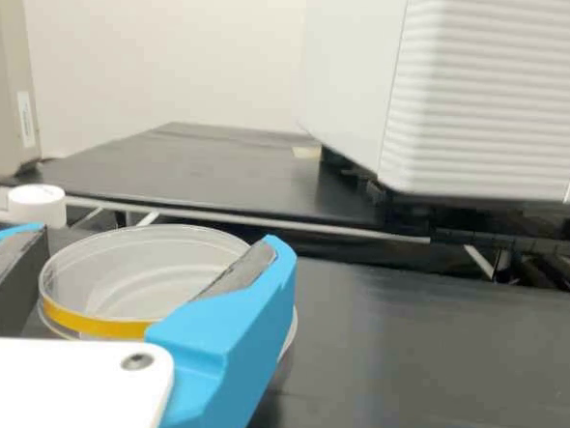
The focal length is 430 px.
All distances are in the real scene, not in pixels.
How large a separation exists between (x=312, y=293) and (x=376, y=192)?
0.142 metres

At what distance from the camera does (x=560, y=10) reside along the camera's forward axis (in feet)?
0.895

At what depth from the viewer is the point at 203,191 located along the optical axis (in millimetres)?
423

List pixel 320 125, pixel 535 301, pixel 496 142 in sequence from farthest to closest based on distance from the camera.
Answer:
1. pixel 320 125
2. pixel 496 142
3. pixel 535 301

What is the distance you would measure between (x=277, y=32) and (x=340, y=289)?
0.892 meters

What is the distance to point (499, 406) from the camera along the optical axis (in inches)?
6.78

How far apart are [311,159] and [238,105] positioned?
47.2 centimetres

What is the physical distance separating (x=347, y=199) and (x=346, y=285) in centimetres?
20.6

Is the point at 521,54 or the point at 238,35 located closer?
the point at 521,54

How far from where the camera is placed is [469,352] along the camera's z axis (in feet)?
0.671

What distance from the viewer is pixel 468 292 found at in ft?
0.859

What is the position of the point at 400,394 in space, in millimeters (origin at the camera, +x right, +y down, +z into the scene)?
(45, 71, 173)

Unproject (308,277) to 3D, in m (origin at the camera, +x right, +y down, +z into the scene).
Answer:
(0.014, 0.038, 0.262)

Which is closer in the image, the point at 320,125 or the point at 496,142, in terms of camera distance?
the point at 496,142

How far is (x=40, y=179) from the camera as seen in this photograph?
40.6 centimetres

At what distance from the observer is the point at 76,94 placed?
1.085m

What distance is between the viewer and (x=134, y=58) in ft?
3.442
